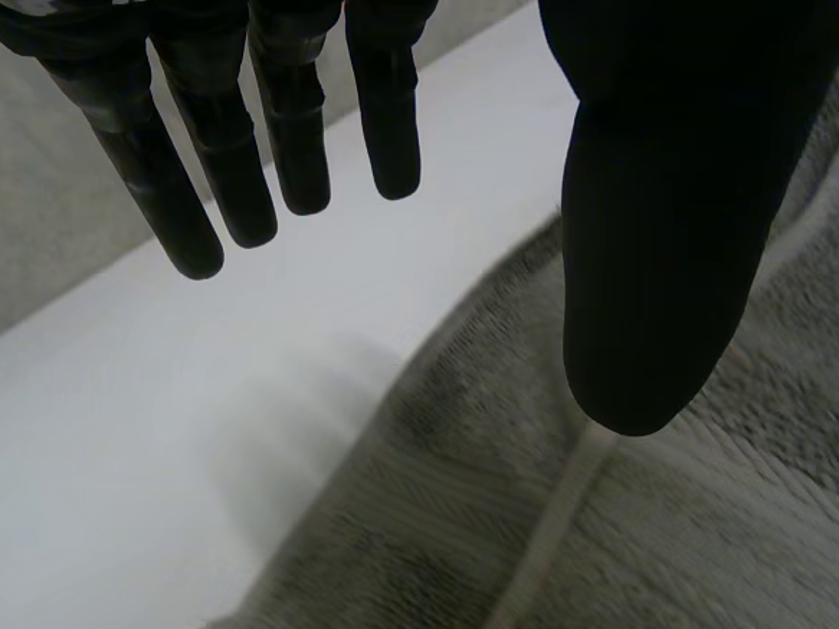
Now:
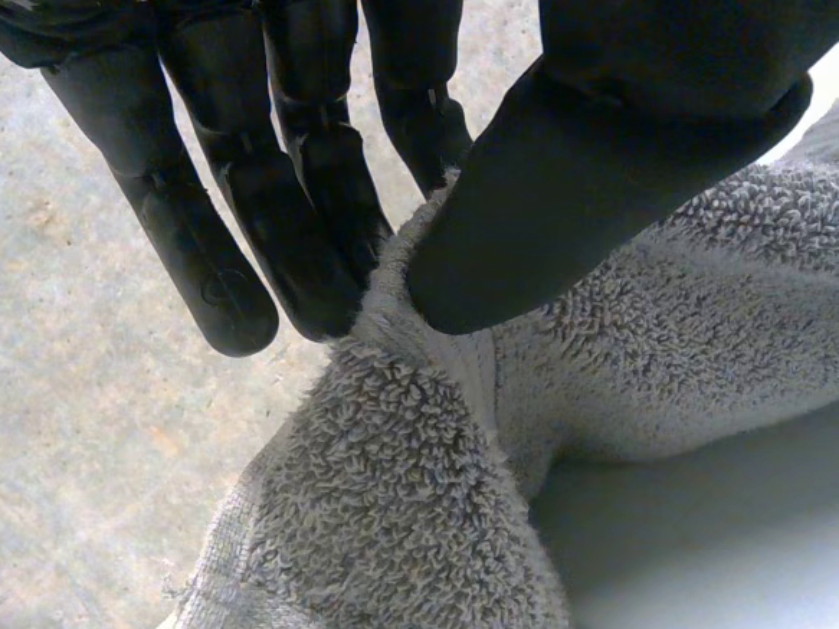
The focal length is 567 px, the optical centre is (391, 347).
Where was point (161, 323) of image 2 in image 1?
out of view
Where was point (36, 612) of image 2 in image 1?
out of view
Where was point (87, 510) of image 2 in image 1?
out of view
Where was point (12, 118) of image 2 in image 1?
out of view
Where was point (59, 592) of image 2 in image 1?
out of view
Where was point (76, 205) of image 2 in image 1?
out of view
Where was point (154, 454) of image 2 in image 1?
out of view
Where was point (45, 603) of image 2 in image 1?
out of view
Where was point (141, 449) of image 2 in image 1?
out of view
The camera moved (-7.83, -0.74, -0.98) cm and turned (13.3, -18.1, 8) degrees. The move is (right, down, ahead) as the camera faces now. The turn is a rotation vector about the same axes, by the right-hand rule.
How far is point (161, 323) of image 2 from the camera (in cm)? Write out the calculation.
Match in image 1: out of view, so can't triangulate
Depth by eye ≈ 61.4 cm
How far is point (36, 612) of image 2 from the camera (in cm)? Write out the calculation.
Match in image 1: out of view, so can't triangulate
Depth by eye ≈ 58.6 cm
